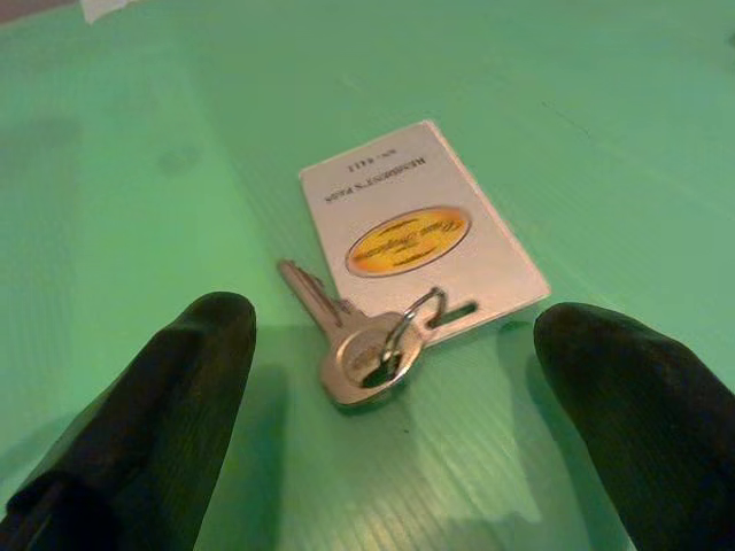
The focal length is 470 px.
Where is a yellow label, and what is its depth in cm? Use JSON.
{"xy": [417, 238], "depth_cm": 13.8}
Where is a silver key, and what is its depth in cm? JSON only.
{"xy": [356, 335], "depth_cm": 11.6}
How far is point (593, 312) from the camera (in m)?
0.091
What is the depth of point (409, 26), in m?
0.252
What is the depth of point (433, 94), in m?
0.212
